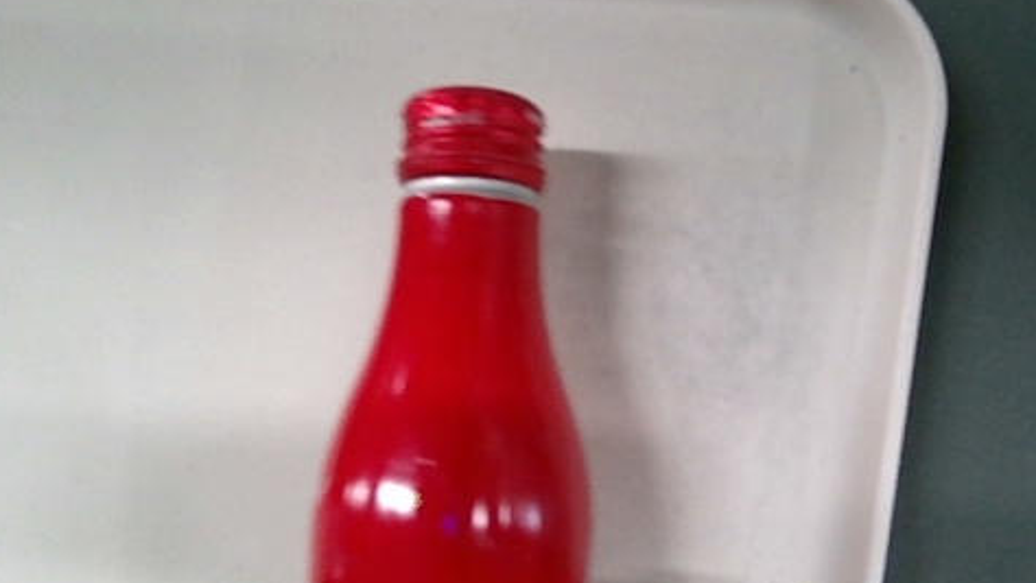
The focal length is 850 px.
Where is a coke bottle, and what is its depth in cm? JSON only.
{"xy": [449, 557], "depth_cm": 13.5}
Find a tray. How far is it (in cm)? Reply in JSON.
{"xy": [55, 444], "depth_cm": 21.5}
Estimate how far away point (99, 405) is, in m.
0.21
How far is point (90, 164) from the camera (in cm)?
22.1
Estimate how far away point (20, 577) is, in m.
0.21
